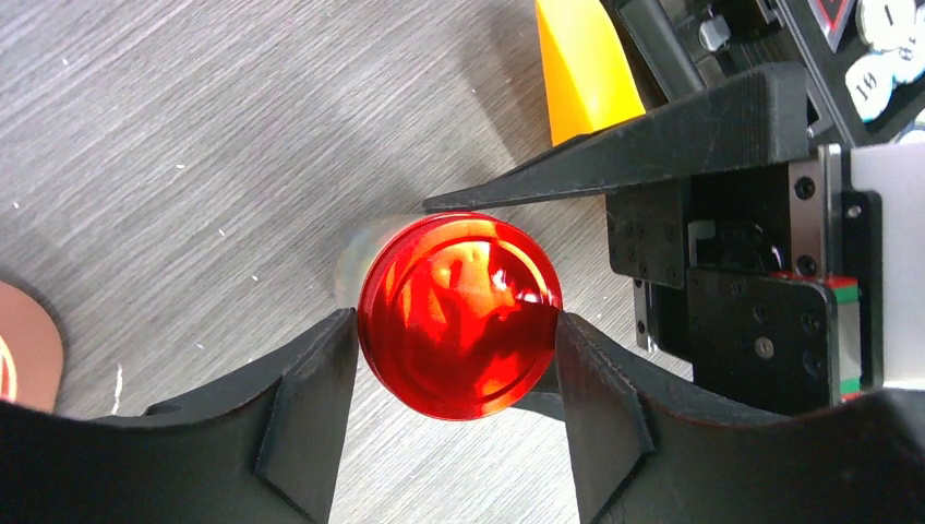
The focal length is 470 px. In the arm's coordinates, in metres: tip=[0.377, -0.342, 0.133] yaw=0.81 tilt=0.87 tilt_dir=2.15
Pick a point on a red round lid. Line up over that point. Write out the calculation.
Red round lid: pixel (460, 295)
Going straight down, the gripper lands at: (454, 321)
Error right in the image ≈ -0.001 m
Error up in the image ≈ 0.010 m
Image right, in the arm's axes = (cos(yaw), sin(yaw)) = (cos(0.81), sin(0.81)) = (0.689, 0.724)
Image up, in the arm's axes = (-sin(yaw), cos(yaw)) = (-0.724, 0.689)
Move = error right · image right + error up · image up = -0.001 · (0.689, 0.724) + 0.010 · (-0.724, 0.689) = (-0.008, 0.006) m
Goal = tip + move = (0.377, -0.342) + (-0.008, 0.006) = (0.369, -0.336) m
Distance to move = √((-0.008)² + 0.006²) = 0.010 m
Already lined up (within 0.02 m)? 0.010 < 0.02, so yes
